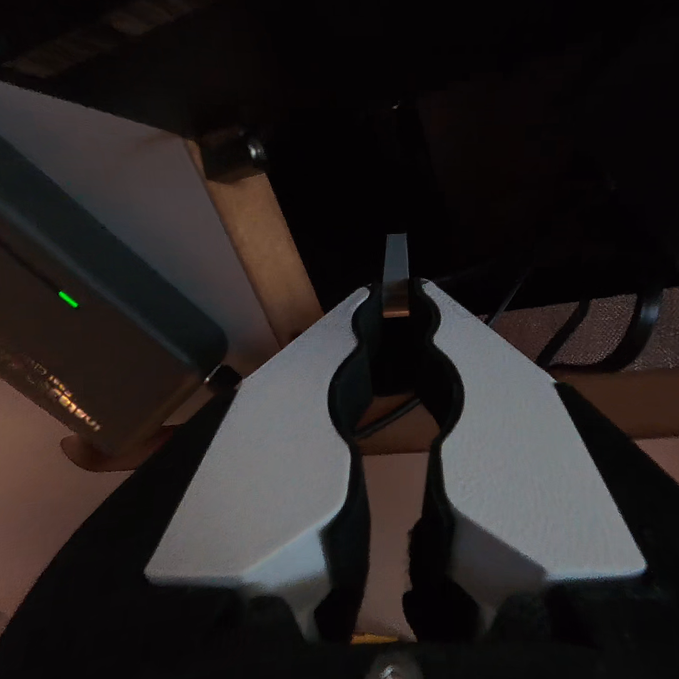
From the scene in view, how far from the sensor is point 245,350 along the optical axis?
159 mm

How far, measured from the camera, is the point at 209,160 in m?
0.132

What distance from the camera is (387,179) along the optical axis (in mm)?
203

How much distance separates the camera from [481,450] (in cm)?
8.0

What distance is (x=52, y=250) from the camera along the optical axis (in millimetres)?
135

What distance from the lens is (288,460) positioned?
82 mm

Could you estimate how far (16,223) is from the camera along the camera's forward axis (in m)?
0.133

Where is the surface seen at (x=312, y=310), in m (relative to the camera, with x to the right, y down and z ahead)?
(-0.007, -0.010, 0.173)

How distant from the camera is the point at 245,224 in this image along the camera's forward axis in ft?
0.480

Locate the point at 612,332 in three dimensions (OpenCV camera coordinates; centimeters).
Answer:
(10.1, -0.3, 17.3)

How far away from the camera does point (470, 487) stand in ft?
0.242

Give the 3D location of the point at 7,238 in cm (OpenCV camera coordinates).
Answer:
(-7.9, -2.5, 13.5)
